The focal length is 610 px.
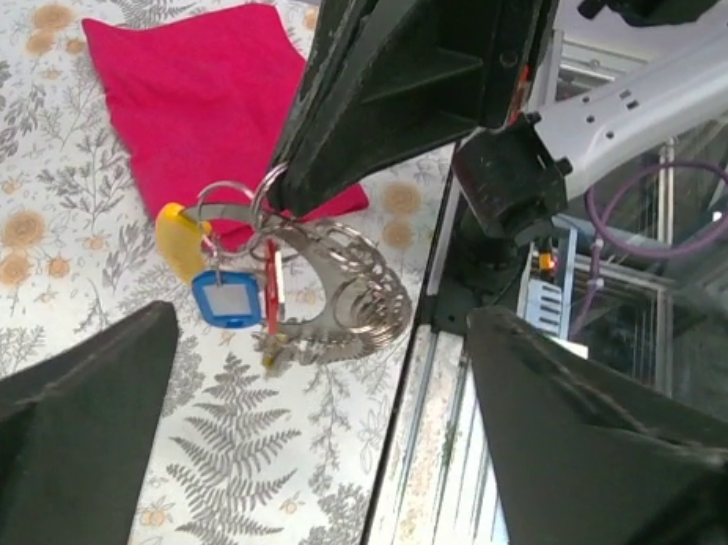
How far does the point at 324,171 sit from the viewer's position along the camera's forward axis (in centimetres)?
16.6

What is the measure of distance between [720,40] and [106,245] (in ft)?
1.707

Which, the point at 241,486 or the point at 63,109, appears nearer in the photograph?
the point at 241,486

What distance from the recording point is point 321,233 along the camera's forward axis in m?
0.179

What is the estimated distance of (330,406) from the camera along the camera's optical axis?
506mm

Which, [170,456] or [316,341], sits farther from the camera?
[170,456]

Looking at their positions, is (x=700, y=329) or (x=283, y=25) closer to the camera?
(x=283, y=25)

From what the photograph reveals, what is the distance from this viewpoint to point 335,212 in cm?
57.7

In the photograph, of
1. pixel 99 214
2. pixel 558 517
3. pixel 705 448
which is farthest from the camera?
pixel 99 214

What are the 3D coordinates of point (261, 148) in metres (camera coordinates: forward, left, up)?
(0.577, 0.098, 0.119)

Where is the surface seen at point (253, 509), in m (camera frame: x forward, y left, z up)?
(0.466, 0.084, -0.179)

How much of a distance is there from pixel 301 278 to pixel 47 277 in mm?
225

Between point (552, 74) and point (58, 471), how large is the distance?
708mm

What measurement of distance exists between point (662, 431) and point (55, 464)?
8.0 cm

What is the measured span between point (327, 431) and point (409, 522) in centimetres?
9.2

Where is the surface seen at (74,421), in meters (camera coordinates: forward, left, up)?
(0.089, 0.043, -0.022)

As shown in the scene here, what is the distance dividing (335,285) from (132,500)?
9.2cm

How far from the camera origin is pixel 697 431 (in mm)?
78

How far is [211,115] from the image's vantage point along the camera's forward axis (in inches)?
23.34

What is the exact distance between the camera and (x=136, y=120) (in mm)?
589

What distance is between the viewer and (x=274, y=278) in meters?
0.187

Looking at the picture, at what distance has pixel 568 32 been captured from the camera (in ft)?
2.388

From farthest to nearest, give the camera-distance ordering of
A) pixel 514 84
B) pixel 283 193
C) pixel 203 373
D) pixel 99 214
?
pixel 99 214 > pixel 203 373 > pixel 514 84 > pixel 283 193
